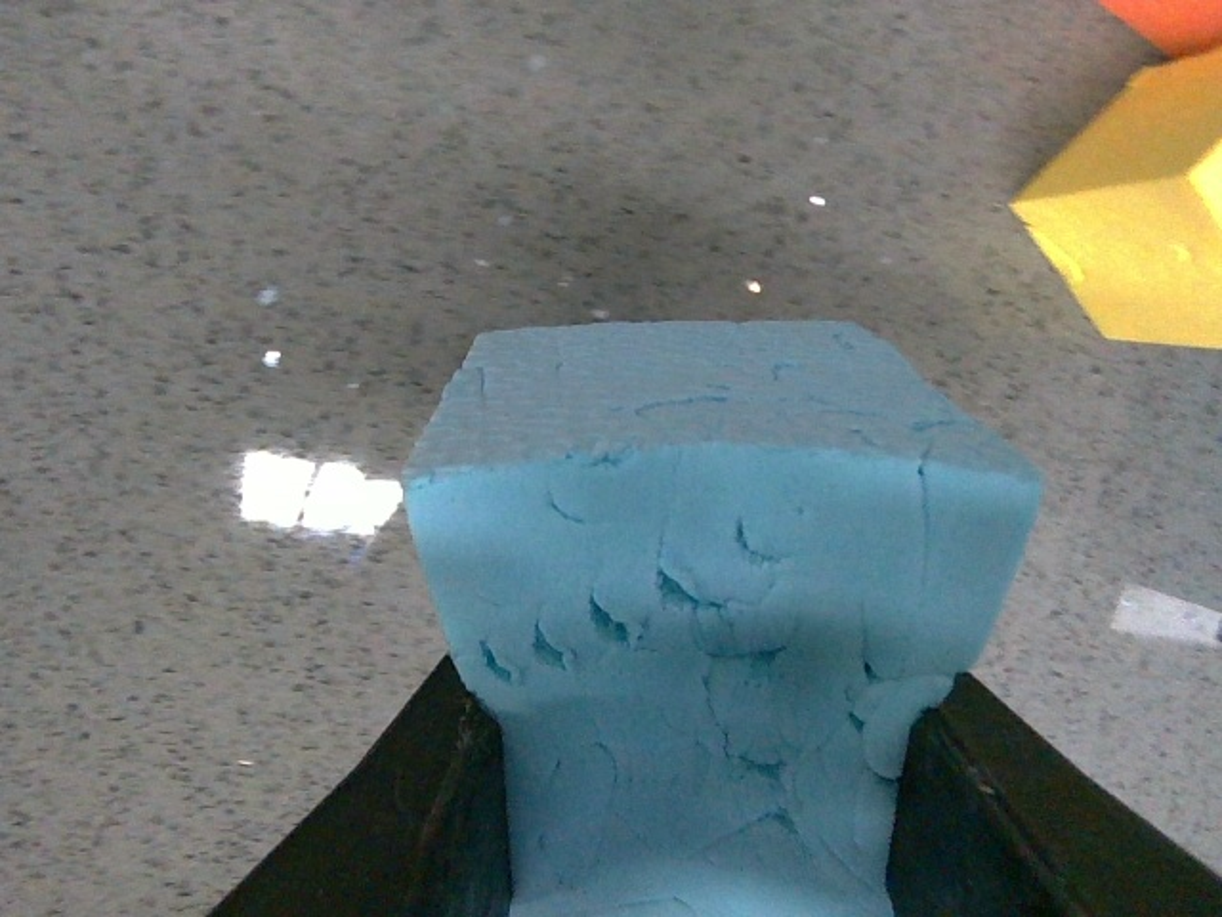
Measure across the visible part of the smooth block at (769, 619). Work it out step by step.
True span ≈ 5.2 cm
Edge pixels: (442, 619), (993, 619)
Span in pixels = 993 - 442 = 551 px
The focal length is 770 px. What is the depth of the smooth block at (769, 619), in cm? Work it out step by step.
Depth = focal length * true span / span in pixels = 770 * 5.2 / 551 = 7.3 cm
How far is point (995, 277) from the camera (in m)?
0.240
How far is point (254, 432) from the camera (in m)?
0.211
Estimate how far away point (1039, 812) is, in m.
0.063
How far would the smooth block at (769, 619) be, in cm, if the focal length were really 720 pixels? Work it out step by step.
Depth = focal length * true span / span in pixels = 720 * 5.2 / 551 = 6.8 cm
